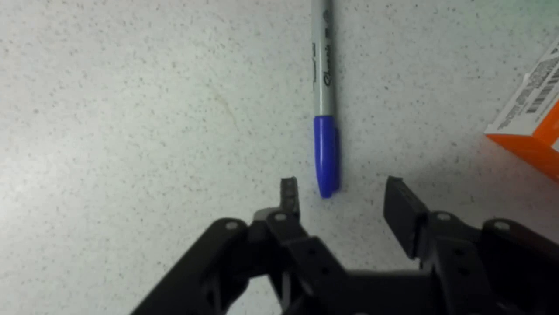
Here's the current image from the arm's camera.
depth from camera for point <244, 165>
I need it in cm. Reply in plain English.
21.4 centimeters, roughly.
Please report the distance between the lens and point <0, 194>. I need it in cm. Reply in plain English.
It's 23.0 centimeters away.
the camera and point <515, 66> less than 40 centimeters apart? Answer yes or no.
yes
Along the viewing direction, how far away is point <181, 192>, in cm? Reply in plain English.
It's 21.9 centimeters away.
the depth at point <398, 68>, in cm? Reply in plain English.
Around 20.0 centimeters.
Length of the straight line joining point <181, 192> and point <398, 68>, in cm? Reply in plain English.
About 16.3 centimeters.
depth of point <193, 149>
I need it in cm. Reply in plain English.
Around 21.6 centimeters.
